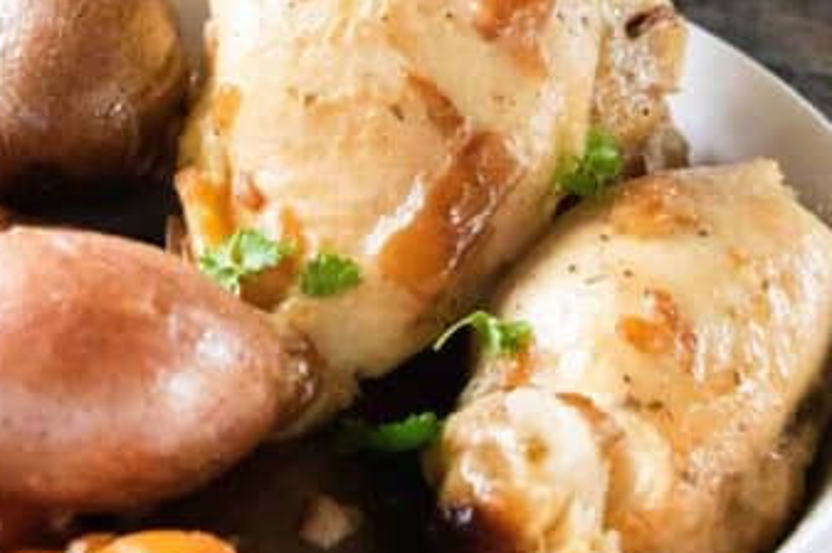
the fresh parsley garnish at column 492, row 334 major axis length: 16 mm
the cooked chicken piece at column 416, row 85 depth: 566 mm
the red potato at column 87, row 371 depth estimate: 517 mm
